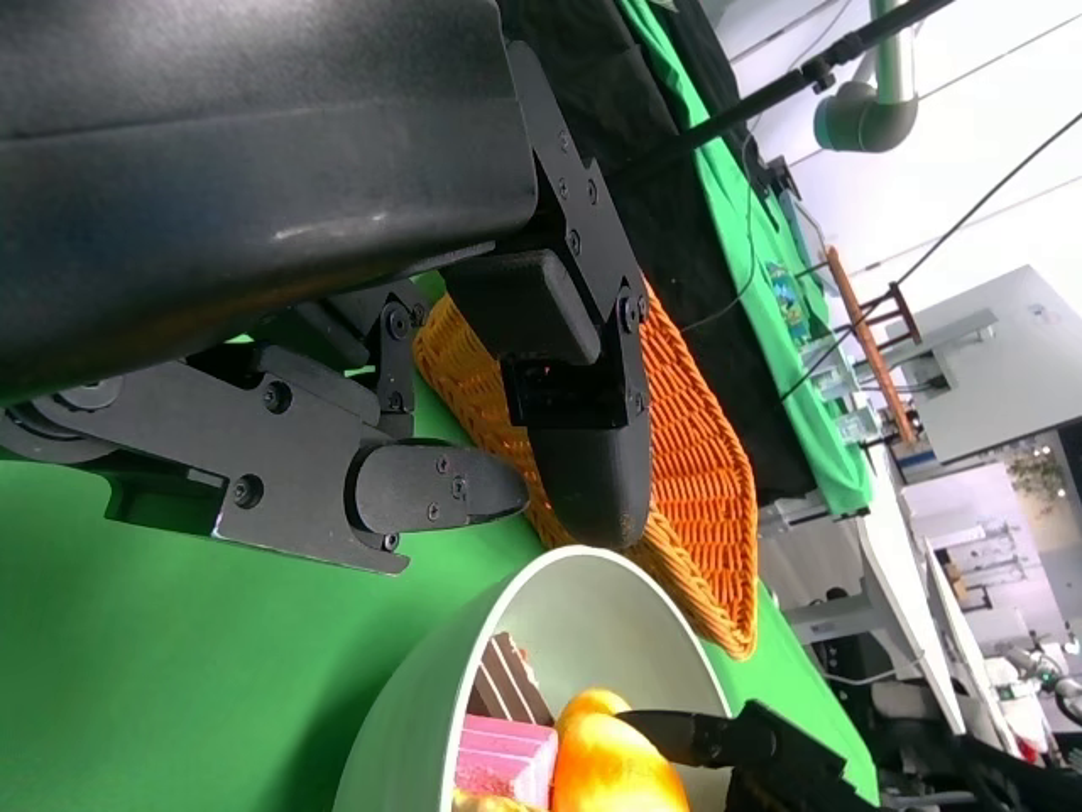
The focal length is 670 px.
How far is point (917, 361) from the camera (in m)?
1.423
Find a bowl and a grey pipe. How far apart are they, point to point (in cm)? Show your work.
Bowl: pixel (592, 621), depth: about 33.1 cm
Grey pipe: pixel (863, 119), depth: about 128.1 cm
Gap across the image: about 88.9 cm
Depth gap = 128.1 - 33.1 = 95.0 cm
Straight-line distance = sqrt(gap across the image^2 + depth gap^2) = sqrt(88.9^2 + 95.0^2) = 130.1 cm
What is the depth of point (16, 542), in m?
0.187
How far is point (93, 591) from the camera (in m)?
0.199
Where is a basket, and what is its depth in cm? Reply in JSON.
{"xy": [688, 474], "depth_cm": 51.6}
